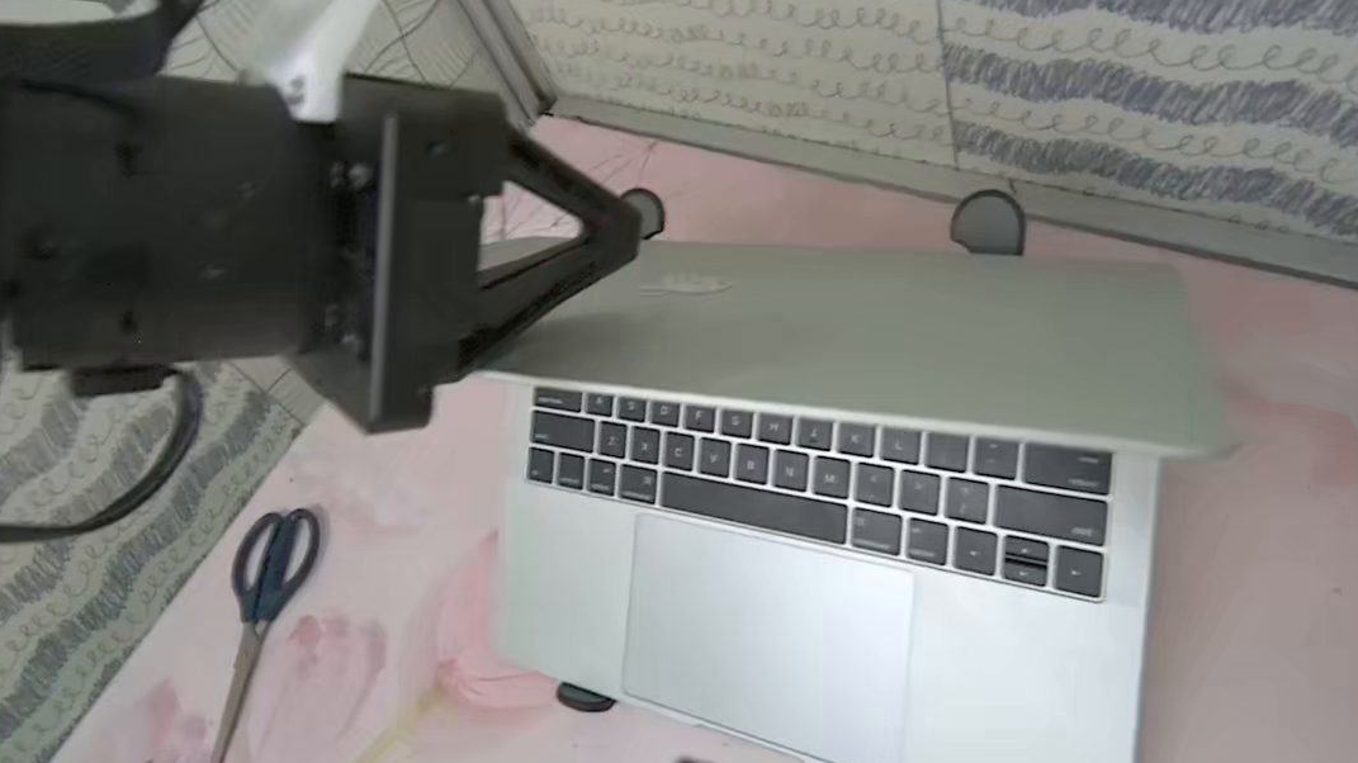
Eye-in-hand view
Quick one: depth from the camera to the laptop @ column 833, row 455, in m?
approximately 0.381 m

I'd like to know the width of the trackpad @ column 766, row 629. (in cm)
approximately 8.6 cm

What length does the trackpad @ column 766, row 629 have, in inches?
approximately 5.2 in

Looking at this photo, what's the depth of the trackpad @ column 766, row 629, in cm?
approximately 39.3 cm

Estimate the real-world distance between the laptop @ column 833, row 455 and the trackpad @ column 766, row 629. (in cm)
approximately 8.2 cm

